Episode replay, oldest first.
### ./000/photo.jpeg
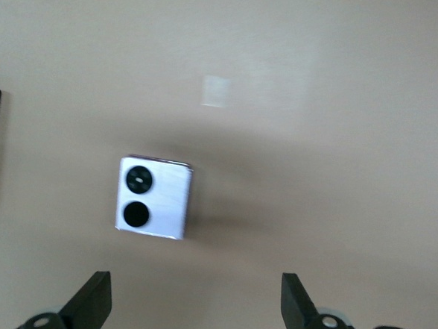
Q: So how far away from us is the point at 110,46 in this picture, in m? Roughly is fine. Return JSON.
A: {"result_m": 0.29}
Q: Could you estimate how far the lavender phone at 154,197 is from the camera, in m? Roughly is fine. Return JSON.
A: {"result_m": 0.31}
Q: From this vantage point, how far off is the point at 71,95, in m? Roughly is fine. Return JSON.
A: {"result_m": 0.31}
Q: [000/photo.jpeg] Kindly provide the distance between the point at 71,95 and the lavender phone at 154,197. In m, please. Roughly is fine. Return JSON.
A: {"result_m": 0.14}
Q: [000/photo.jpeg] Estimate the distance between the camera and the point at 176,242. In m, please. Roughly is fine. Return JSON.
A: {"result_m": 0.34}
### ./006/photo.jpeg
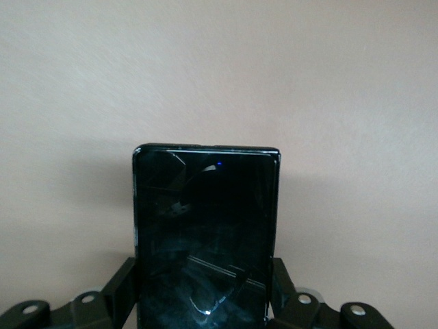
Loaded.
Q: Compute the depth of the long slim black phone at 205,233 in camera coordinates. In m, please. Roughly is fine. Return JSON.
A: {"result_m": 0.14}
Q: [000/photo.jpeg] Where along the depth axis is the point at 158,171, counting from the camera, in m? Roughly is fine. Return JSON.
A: {"result_m": 0.30}
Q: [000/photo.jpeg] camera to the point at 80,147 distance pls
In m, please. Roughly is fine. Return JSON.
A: {"result_m": 0.32}
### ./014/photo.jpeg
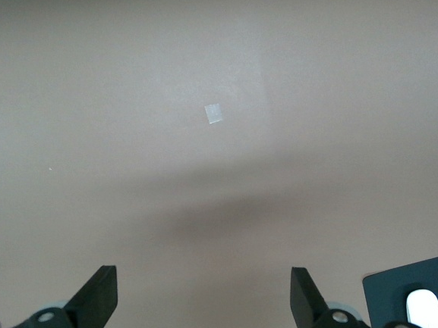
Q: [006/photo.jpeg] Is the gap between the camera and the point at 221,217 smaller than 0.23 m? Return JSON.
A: {"result": true}
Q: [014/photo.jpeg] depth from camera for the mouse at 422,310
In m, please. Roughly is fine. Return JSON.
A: {"result_m": 0.54}
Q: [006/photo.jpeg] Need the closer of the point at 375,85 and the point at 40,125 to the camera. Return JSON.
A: {"result": "point at 40,125"}
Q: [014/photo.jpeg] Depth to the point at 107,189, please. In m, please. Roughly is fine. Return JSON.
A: {"result_m": 0.51}
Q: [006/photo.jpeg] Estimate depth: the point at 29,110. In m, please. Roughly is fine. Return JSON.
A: {"result_m": 0.17}
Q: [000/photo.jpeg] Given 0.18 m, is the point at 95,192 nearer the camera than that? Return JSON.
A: {"result": false}
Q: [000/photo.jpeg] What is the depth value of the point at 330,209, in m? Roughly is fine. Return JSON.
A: {"result_m": 0.32}
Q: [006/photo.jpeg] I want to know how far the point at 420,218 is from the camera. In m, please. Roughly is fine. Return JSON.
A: {"result_m": 0.24}
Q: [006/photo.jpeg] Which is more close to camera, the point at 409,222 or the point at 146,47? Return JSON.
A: {"result": "point at 146,47"}
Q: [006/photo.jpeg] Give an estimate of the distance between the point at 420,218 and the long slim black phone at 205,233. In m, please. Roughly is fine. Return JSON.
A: {"result_m": 0.21}
